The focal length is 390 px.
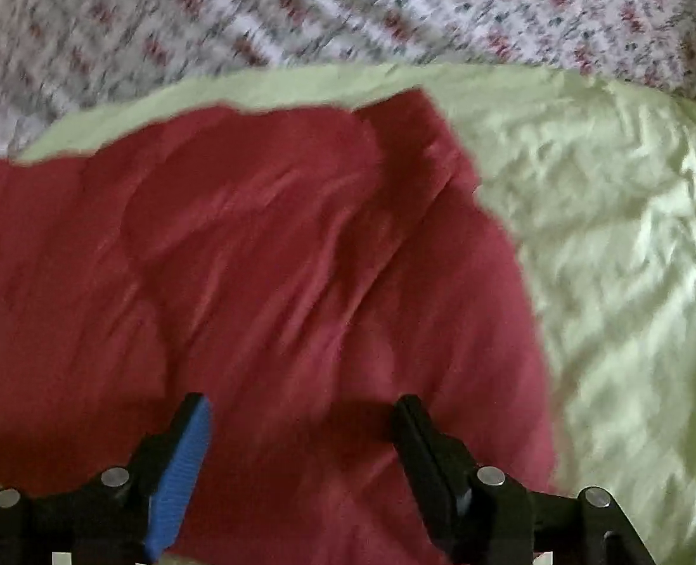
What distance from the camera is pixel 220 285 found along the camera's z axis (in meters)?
0.16

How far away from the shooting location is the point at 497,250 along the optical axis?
16.3 centimetres

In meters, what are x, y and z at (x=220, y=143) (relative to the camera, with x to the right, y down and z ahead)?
(-0.080, -0.091, 0.233)

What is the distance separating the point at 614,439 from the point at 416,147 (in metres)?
0.20

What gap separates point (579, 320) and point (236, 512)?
0.22 metres

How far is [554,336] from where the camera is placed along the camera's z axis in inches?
8.54

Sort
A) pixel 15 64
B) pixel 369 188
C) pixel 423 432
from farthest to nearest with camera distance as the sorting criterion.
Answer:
1. pixel 15 64
2. pixel 369 188
3. pixel 423 432

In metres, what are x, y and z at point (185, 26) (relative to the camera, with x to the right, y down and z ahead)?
(-0.217, -0.370, 0.435)

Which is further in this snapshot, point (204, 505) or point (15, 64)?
point (15, 64)

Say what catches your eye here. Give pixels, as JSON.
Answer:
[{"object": "green sheet", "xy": [639, 309]}]

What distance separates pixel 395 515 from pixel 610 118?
498 mm

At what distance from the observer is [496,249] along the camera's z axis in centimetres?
16.3

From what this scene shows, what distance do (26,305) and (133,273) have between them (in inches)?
3.01

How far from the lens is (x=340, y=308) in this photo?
152 millimetres

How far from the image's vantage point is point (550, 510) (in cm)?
6.6

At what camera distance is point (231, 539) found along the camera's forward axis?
0.11 m

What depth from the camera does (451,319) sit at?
0.468 feet

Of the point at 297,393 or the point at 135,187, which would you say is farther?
the point at 135,187
